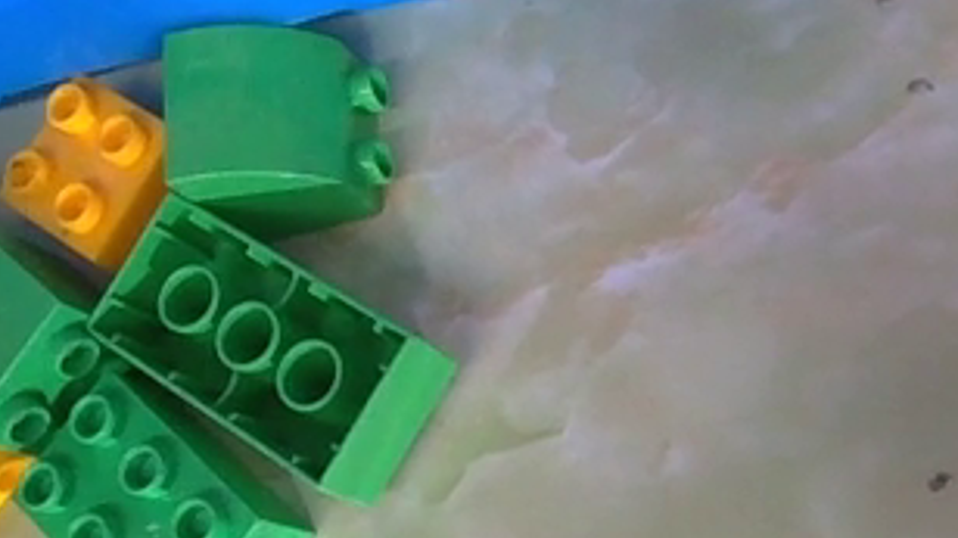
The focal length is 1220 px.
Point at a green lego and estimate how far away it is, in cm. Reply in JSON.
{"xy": [328, 387], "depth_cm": 22.2}
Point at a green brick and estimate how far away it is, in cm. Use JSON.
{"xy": [163, 524], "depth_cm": 22.0}
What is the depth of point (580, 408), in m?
0.22
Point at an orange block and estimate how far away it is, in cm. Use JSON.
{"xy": [88, 181], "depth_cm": 24.2}
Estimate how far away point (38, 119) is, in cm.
27.5
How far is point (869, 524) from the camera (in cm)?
20.3
